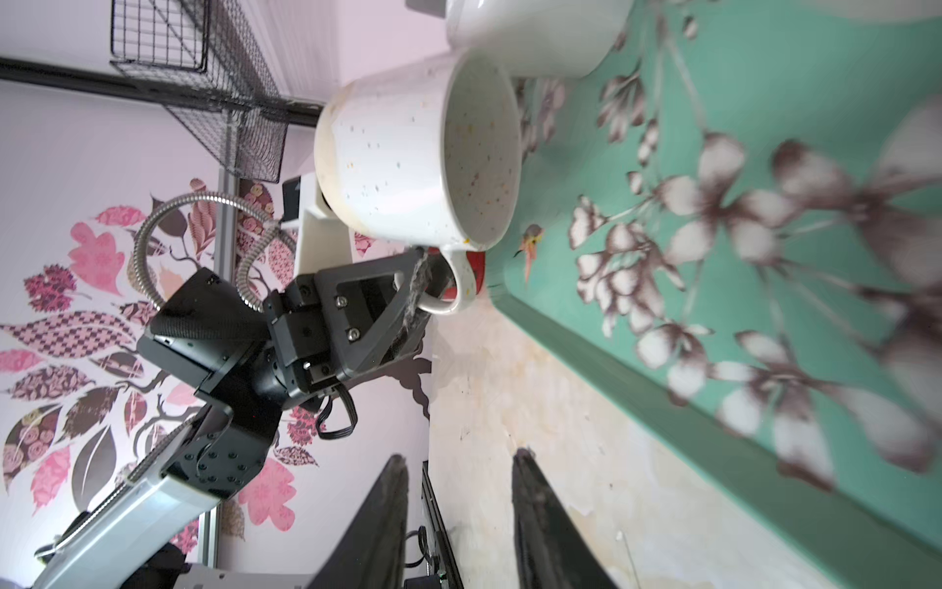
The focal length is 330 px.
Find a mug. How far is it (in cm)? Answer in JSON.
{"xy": [417, 140], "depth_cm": 14.5}
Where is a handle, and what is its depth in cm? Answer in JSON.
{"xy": [433, 305], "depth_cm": 19.8}
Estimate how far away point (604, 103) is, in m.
0.199
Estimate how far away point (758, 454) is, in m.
0.111
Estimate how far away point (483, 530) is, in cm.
37.3
